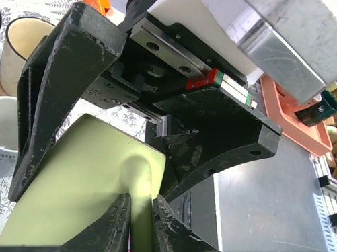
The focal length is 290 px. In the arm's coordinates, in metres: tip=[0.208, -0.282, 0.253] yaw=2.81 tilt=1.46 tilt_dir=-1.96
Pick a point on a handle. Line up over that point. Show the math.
Handle: at (144, 221)
Where the gripper would land: (140, 200)
Offset right in the image ~ -0.003 m
Offset up in the image ~ -0.016 m
Image right, in the arm's axes = (cos(yaw), sin(yaw)) = (cos(2.81), sin(2.81)) = (-0.946, 0.326)
Image up, in the arm's axes = (-sin(yaw), cos(yaw)) = (-0.326, -0.946)
Move = offset right * image right + offset up * image up = -0.003 * (-0.946, 0.326) + (-0.016) * (-0.326, -0.946) = (0.008, 0.014) m
New position = tip + move = (0.208, -0.282) + (0.008, 0.014) = (0.216, -0.268) m
Distance to move = sqrt(0.008**2 + 0.014**2) = 0.016 m
Lined up before moving (within 0.02 m)? 0.016 < 0.02, so yes
